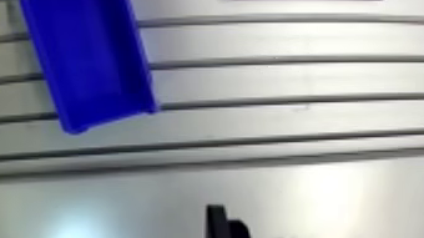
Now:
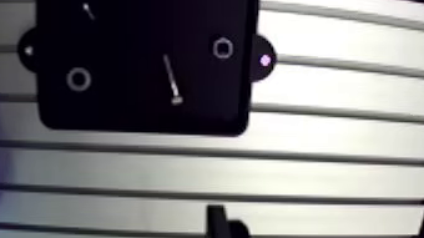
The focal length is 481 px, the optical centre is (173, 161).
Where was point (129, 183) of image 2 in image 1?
[293, 50]
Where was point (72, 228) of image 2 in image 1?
[241, 101]
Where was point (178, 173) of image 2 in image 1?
[334, 38]
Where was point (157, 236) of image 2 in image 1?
[319, 99]
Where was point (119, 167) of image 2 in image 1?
[285, 35]
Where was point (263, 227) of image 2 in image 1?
[401, 85]
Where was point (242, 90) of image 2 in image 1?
out of view
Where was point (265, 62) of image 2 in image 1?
out of view
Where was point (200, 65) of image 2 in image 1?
out of view
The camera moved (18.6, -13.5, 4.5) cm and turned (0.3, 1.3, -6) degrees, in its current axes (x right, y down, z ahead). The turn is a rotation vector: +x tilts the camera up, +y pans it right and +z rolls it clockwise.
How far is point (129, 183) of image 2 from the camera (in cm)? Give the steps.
Same point in image 1: (293, 50)
Lens distortion: too large to triangulate
Estimated depth ≈ 49.4 cm
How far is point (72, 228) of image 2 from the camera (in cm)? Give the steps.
Same point in image 1: (241, 101)
Lens distortion: small
Without the rotation = (241, 101) rotated by (-0.3, -1.3, 6) degrees = (236, 111)
Parallax in x = 236 - 72 = 164 px
Pixels from centre = 236 - 173 = 63 px
Depth = (focal length · move right - pixels from centre · move ahead) / parallax = (481 · 18.6 - 63 · 4.5) / 164 = (8946.6 - 283.5) / 164 = 8663.1 / 164 = 52.8 cm
